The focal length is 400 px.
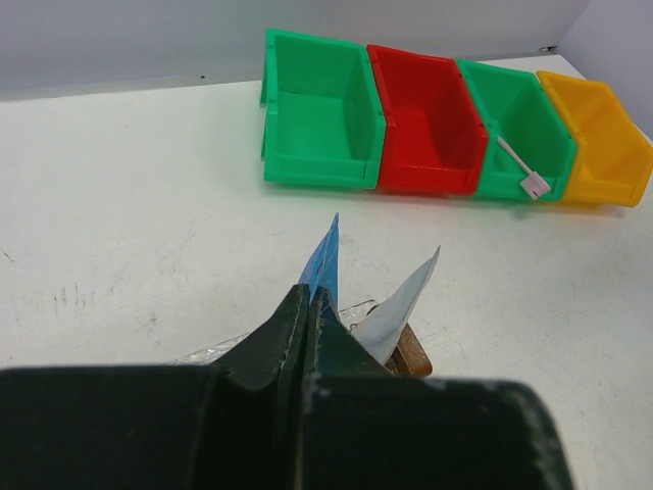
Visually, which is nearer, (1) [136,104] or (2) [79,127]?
(2) [79,127]

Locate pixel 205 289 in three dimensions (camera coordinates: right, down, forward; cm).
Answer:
(-10.5, 3.5, 35.6)

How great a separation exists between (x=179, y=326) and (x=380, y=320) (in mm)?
207

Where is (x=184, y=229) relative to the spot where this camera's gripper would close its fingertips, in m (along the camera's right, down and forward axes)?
(-0.129, -0.037, 0.233)

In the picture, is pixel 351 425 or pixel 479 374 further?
pixel 479 374

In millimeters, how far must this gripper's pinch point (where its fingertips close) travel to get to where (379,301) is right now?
249

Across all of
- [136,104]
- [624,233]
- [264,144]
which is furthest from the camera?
[624,233]

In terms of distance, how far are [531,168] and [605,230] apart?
12.6 centimetres

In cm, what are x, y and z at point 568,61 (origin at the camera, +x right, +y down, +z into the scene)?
(48.7, -37.4, 79.0)

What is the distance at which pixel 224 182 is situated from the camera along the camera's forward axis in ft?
1.388

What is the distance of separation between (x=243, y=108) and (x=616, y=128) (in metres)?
0.498

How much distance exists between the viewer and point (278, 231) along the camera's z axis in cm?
40.6

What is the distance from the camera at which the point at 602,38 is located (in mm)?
731

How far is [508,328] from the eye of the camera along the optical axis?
406 mm

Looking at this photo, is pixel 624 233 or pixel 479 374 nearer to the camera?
pixel 479 374

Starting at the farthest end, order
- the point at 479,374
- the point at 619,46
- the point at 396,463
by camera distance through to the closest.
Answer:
the point at 619,46
the point at 479,374
the point at 396,463

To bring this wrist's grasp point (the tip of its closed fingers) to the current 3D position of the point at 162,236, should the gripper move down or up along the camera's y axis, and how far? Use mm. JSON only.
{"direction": "up", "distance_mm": 29}

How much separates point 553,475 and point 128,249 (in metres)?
0.382

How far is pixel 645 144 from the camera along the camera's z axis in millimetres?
503

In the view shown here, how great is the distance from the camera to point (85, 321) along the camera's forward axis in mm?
318

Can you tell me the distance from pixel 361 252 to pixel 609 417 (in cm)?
28.3

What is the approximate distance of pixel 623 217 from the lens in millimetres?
543

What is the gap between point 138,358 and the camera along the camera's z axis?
0.313 meters

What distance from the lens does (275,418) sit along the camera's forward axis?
5.3 cm

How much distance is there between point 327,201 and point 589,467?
347 millimetres

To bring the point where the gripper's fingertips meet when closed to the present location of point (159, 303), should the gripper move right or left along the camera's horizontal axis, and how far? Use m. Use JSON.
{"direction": "left", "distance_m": 0.135}

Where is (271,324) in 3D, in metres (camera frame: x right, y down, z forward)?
(-0.014, 0.019, 0.104)
